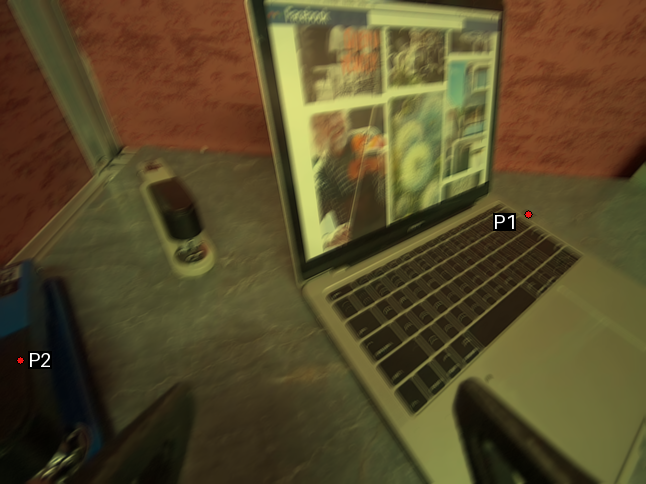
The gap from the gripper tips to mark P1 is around 37.7cm.
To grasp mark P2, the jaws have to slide left.
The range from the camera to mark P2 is 13.3cm.
